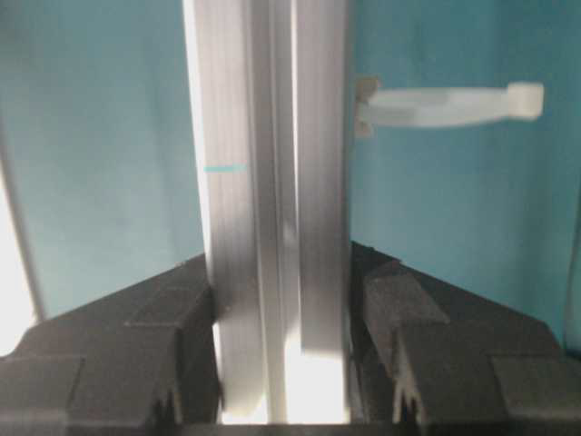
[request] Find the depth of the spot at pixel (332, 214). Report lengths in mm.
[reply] Its depth is about 115 millimeters.
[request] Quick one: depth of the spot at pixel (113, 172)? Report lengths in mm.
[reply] Maybe 489 millimeters.
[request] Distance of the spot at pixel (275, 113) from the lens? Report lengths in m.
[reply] About 0.114 meters from the camera.
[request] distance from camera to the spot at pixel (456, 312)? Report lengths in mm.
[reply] I'd say 94 millimeters.
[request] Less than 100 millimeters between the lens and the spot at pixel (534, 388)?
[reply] Yes
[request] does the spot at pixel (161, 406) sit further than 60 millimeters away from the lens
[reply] Yes
